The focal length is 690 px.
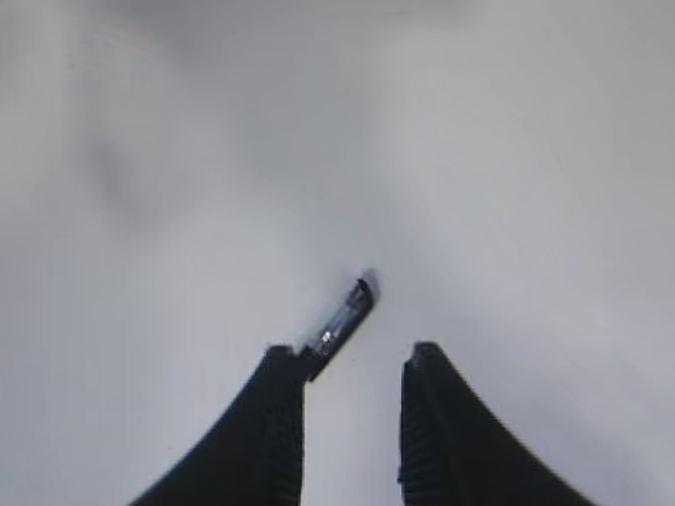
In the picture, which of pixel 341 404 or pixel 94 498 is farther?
pixel 94 498

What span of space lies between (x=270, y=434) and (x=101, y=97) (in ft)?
0.821

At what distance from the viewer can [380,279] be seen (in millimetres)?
296

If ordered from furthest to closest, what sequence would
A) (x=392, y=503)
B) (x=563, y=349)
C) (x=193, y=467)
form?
(x=392, y=503) > (x=563, y=349) > (x=193, y=467)

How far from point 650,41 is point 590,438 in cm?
16.2

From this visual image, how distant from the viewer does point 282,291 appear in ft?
0.995

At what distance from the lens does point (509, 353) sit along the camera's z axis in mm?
293

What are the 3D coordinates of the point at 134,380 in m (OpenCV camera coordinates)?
(-0.092, 0.058, 0.323)

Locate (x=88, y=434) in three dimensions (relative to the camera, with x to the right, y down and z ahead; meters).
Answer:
(-0.115, 0.084, 0.332)

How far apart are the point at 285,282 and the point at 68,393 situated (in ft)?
0.382

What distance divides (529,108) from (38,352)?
243 mm

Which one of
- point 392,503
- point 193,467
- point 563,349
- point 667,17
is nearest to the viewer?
point 193,467

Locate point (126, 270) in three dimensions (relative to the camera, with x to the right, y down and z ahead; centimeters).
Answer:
(-9.3, 0.7, 31.3)

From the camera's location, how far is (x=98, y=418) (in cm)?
32.9

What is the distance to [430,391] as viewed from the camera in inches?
3.87

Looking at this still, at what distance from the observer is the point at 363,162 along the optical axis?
0.288 metres

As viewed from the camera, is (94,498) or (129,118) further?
(94,498)

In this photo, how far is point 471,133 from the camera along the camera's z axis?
279 mm

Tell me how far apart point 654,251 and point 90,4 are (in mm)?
255

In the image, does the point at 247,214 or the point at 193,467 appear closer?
the point at 193,467

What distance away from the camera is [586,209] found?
10.90 inches

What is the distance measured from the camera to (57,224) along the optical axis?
31.5 cm

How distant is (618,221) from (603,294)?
0.030 metres
